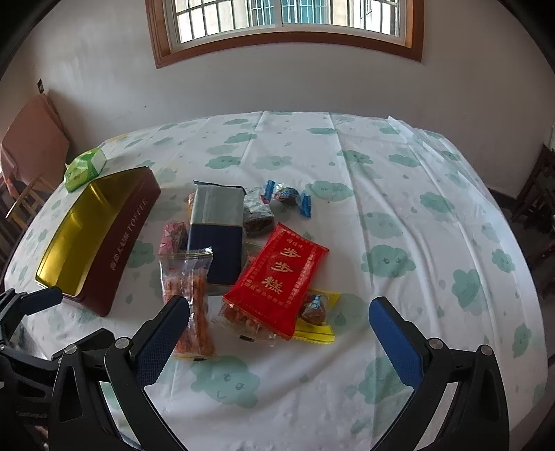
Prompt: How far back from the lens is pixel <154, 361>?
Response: 2.6 in

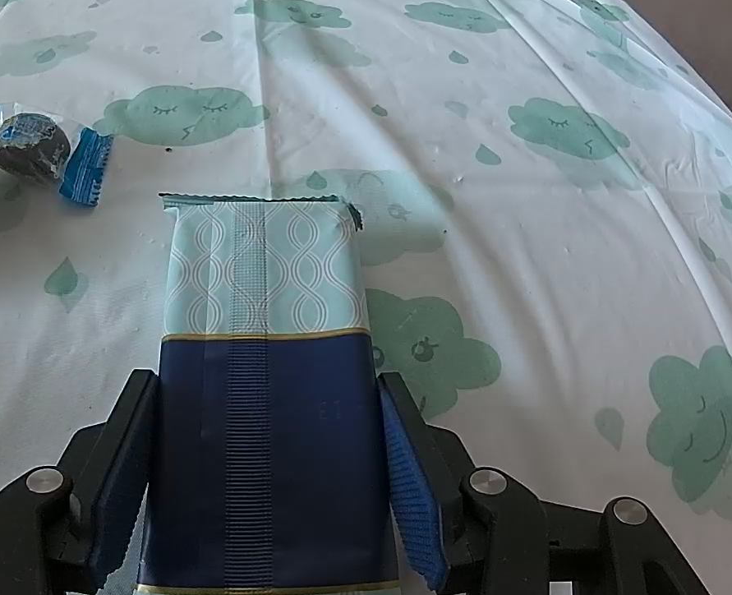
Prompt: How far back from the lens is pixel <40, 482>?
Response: 2.6 in

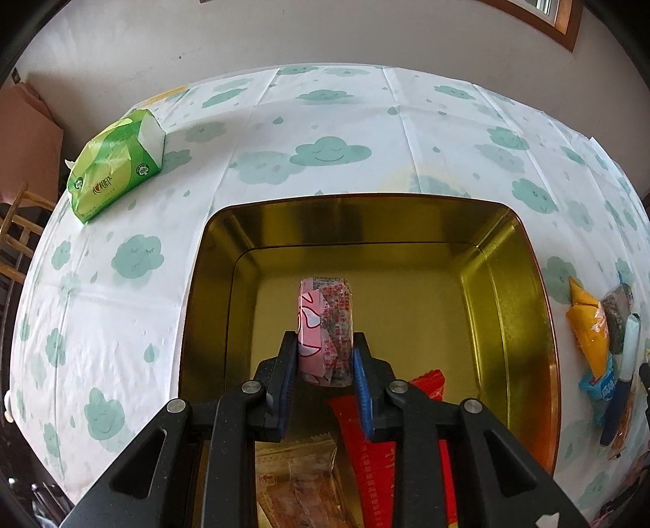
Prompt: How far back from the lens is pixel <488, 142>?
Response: 8.2 in

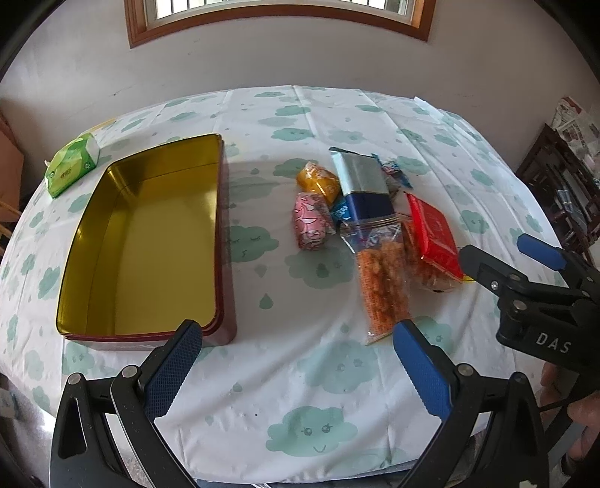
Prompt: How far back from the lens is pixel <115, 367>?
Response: 5.8 in

